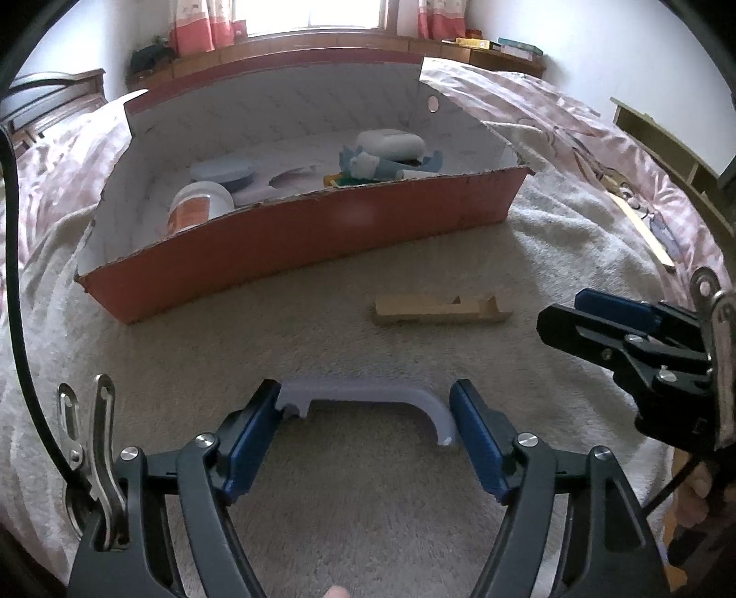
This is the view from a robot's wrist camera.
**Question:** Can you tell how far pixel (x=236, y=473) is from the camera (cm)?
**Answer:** 6.2 centimetres.

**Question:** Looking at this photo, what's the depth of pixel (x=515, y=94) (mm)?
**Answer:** Around 413 millimetres.

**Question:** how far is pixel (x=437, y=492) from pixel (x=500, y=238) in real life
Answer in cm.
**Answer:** About 16.4 centimetres, straight-line.

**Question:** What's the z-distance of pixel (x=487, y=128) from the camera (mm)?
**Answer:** Roughly 175 millimetres.

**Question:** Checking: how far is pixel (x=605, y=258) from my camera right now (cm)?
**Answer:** Maybe 17.3 centimetres.

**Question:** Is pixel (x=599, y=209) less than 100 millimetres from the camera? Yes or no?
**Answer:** no

